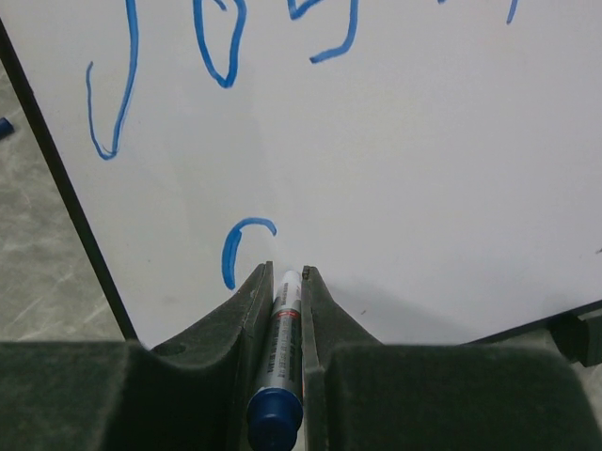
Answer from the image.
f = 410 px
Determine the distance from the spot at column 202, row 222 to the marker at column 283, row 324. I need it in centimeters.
9.2 centimeters
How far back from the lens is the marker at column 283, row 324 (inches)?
4.3 inches
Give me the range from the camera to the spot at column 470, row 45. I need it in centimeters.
18.5 centimeters
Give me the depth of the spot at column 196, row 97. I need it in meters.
0.171 meters
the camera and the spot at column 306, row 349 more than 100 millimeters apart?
no
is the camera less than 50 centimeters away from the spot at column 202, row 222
yes
